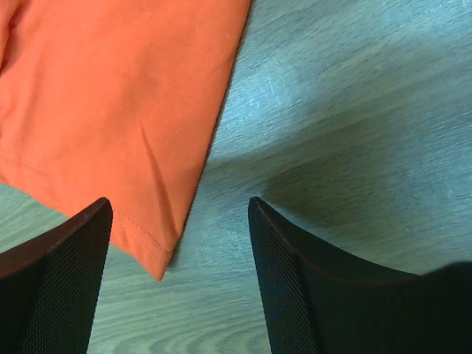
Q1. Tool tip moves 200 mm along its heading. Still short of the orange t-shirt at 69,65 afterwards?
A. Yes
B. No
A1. B.

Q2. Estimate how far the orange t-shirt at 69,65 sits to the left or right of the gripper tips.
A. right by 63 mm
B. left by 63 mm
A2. B.

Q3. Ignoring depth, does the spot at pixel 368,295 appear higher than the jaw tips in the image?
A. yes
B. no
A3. B.

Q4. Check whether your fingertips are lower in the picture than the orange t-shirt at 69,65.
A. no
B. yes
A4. B.

